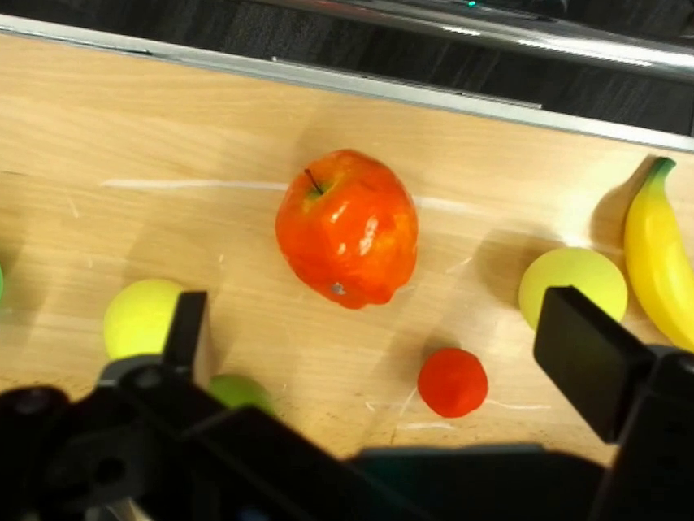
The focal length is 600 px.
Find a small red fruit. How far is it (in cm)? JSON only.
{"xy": [453, 382], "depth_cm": 37.6}
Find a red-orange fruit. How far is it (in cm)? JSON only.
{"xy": [348, 228], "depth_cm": 29.7}
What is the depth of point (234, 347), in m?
0.40
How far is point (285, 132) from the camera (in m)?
0.35
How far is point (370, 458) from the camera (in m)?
0.09
